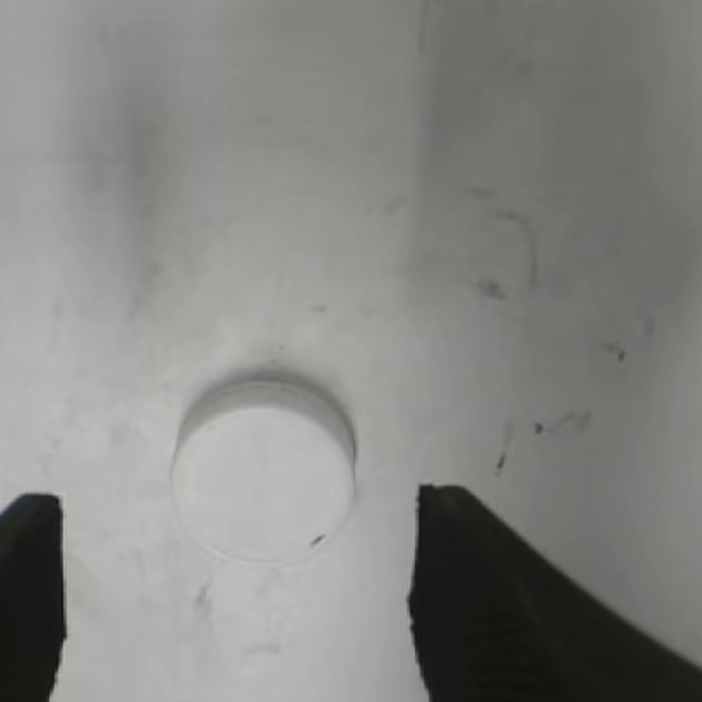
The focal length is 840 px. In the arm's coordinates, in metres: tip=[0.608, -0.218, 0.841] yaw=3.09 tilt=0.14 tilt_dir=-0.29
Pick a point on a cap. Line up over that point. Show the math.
Cap: at (263, 470)
Where the gripper would land: (269, 408)
Offset right in the picture ≈ -0.001 m
Offset up in the picture ≈ -0.013 m
Picture right, in the arm's axes = (cos(yaw), sin(yaw)) = (cos(3.09), sin(3.09)) = (-0.999, 0.052)
Picture up, in the arm's axes = (-sin(yaw), cos(yaw)) = (-0.052, -0.999)
Move = offset right × picture right + offset up × picture up = -0.001 × (-0.999, 0.052) + (-0.013) × (-0.052, -0.999) = (0.002, 0.013) m
Goal = tip + move = (0.608, -0.218) + (0.002, 0.013) = (0.610, -0.205) m
Length of the move = √(0.002² + 0.013²) = 0.013 m
Lined up already (within 0.02 m)? 0.013 < 0.02, so yes
